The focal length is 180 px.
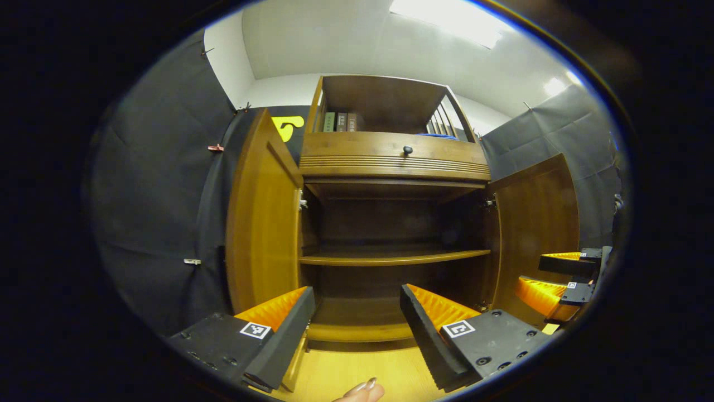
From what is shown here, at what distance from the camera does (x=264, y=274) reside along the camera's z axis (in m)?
0.184

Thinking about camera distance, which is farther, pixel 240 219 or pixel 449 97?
pixel 449 97

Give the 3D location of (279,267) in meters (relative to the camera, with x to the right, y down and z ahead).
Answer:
(-0.121, 0.116, 0.254)

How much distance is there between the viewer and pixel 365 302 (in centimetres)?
65.9

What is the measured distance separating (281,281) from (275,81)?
2.297 m

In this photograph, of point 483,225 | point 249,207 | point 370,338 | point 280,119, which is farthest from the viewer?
point 280,119

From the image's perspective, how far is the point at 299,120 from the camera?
968 mm

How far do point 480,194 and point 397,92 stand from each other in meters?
0.624

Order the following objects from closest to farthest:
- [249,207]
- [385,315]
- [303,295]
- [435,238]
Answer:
1. [303,295]
2. [249,207]
3. [385,315]
4. [435,238]

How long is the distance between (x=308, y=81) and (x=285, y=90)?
276mm

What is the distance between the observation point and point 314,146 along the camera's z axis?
0.451 meters

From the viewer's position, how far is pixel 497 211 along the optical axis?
1.262 feet

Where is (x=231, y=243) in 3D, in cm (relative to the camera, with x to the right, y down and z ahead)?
(-10.2, 3.6, 11.9)

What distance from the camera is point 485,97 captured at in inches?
59.18

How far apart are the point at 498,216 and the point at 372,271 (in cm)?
55.3

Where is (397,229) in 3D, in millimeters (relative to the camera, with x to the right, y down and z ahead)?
(185, 122, 750)

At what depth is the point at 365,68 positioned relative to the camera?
5.062 ft

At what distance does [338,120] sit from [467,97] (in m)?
2.188

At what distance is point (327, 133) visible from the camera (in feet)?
1.522

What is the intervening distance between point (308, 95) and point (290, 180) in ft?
5.004

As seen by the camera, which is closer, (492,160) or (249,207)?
(249,207)

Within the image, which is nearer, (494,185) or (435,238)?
(494,185)

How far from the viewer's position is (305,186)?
476 millimetres
